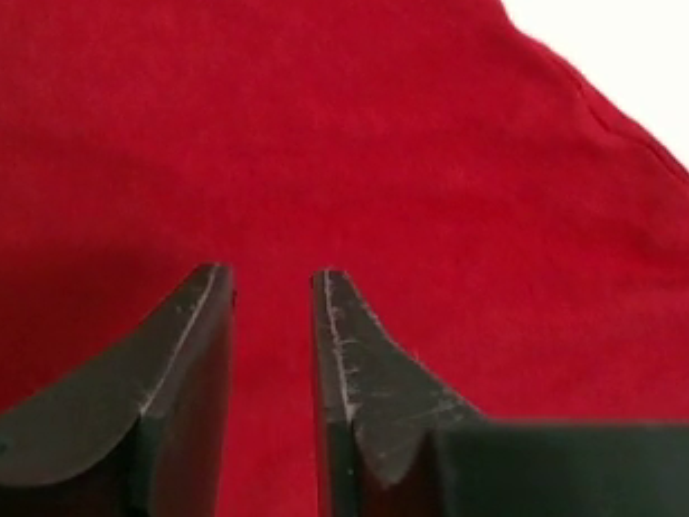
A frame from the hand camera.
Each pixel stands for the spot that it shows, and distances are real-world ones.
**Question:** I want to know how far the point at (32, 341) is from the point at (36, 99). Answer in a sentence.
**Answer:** The distance separating the point at (32, 341) and the point at (36, 99) is roughly 49 millimetres.

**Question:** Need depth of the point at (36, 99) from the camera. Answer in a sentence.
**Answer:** From where the picture was taken, the point at (36, 99) is about 163 millimetres away.

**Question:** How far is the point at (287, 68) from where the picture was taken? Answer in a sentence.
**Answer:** The range from the camera to the point at (287, 68) is 190 millimetres.

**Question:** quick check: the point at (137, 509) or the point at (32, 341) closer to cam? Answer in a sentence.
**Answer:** Comparing how far the point at (137, 509) and the point at (32, 341) are from the camera, the nearer is the point at (137, 509).

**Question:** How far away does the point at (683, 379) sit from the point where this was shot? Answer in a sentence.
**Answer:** The estimated depth of the point at (683, 379) from the camera is 304 millimetres.

